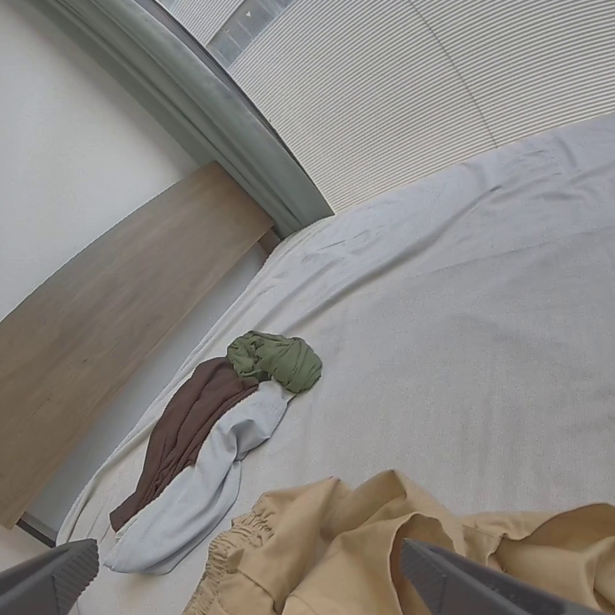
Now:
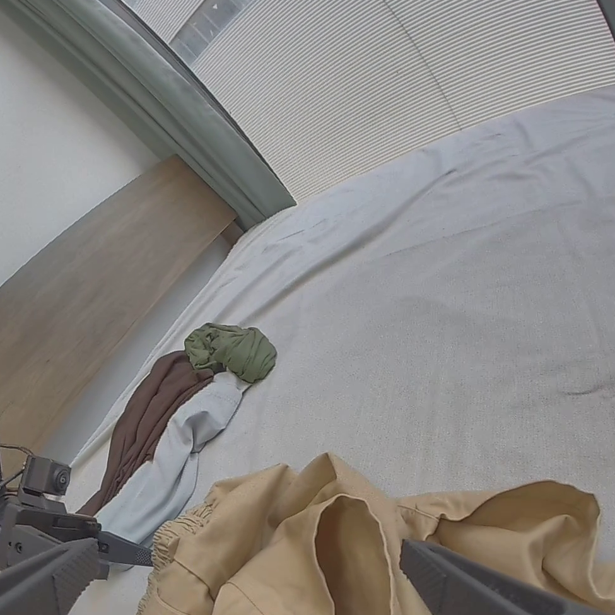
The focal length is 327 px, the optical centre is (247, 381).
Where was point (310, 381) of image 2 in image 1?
[359, 395]
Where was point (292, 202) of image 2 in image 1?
[330, 212]
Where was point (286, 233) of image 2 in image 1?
[325, 243]
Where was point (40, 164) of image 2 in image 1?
[81, 166]
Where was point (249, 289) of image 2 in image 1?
[290, 298]
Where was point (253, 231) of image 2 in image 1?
[291, 240]
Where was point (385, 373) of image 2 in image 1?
[437, 390]
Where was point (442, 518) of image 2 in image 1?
[504, 538]
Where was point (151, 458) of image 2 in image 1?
[192, 463]
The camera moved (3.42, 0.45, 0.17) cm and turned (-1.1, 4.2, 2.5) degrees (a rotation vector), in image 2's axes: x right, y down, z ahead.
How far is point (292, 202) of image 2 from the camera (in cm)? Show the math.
Same point in image 1: (330, 212)
Lens distortion: too large to triangulate
Estimated depth ≈ 122.4 cm
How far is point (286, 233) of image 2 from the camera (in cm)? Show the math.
Same point in image 1: (325, 243)
Lens distortion: too large to triangulate
Estimated depth ≈ 97.9 cm
